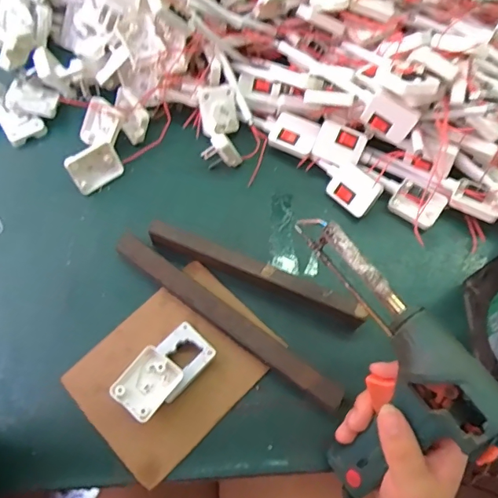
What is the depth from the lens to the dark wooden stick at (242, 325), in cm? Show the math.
Edge pixels: (120, 241), (341, 403)
Physical span across the line of sight ≈ 23.6 cm
Apparent span = √((341 - 120)² + (403 - 241)²) = 274 px
Focal length ≈ 460 px
Distance from the camera = focal length × physical span / apparent span = 460 × 23.6 / 274 = 39.6 cm
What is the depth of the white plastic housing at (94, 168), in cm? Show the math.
Edge pixels: (71, 180), (117, 154)
Physical span across the line of sight ≈ 5.1 cm
Apparent span = √((117 - 71)² + (180 - 154)²) = 53 px
Distance from the camera = focal length × physical span / apparent span = 460 × 5.1 / 53 = 44.3 cm
